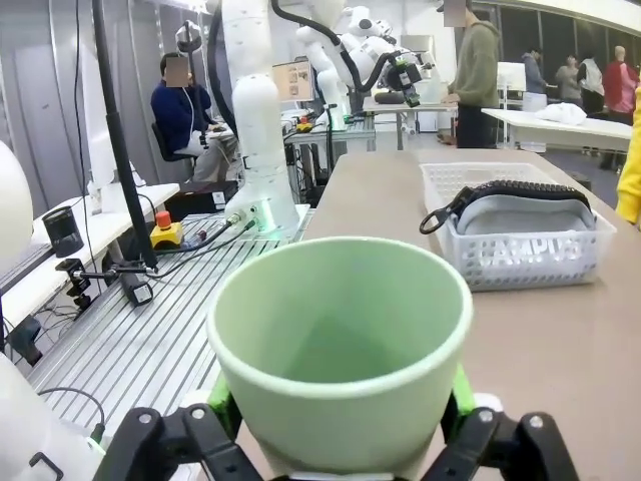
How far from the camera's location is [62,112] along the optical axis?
2.546 m

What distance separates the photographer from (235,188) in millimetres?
2431

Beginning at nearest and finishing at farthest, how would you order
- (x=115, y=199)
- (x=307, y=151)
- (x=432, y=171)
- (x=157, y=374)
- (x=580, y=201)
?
(x=580, y=201), (x=157, y=374), (x=432, y=171), (x=115, y=199), (x=307, y=151)

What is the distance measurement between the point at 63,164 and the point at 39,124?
478mm

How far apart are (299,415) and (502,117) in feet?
6.110

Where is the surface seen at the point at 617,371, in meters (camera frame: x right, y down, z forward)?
(0.272, 0.112, 0.238)

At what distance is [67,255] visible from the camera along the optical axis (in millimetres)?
705

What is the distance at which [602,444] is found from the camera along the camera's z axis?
0.601ft

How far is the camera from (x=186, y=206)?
2191 mm

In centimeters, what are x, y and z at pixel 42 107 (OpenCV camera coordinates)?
(-245.3, -124.2, 234.0)

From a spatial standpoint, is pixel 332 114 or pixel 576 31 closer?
pixel 332 114

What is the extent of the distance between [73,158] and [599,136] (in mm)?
4000

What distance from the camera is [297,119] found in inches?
98.85

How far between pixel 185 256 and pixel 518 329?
0.759m

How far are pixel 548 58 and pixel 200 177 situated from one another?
5.238m

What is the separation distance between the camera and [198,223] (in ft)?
3.336

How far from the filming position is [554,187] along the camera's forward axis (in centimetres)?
35.6

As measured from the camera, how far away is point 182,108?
253.1 centimetres

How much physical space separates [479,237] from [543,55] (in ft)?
19.171

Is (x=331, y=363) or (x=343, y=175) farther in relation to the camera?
(x=343, y=175)

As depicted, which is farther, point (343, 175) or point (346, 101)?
point (346, 101)

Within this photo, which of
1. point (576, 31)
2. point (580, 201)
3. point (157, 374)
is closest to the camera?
point (580, 201)

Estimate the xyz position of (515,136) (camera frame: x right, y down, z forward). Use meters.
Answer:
(0.916, -0.528, 1.485)
